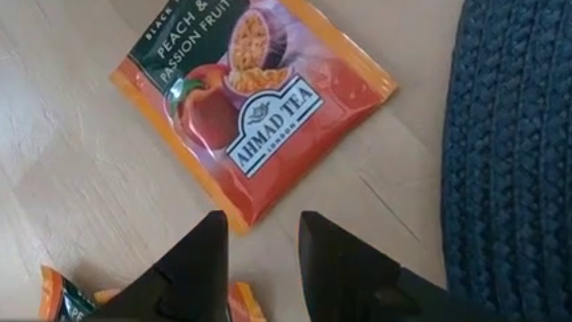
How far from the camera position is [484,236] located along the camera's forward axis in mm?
114

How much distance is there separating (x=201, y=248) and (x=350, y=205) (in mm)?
59

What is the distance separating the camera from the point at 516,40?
11.2 centimetres

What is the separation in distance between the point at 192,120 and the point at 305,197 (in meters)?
0.045

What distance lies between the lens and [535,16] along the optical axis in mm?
110

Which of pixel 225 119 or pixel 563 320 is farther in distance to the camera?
pixel 225 119

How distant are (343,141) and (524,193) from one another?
0.149 feet

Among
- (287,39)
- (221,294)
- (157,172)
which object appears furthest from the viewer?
(157,172)

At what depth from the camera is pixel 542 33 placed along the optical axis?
0.110 meters

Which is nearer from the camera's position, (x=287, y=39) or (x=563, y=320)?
(x=563, y=320)

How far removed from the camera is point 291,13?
13.1cm

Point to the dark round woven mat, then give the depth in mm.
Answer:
(564, 109), 109 mm

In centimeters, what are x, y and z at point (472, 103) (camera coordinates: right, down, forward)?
(4.6, -1.4, 11.5)

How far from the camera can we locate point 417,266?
4.77 inches

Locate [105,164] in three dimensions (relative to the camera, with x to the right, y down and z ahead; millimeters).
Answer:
(-70, 1, 160)

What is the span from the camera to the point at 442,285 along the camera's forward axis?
4.72 inches

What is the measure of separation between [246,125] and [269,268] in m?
0.045

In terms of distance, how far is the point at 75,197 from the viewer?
16.6 cm
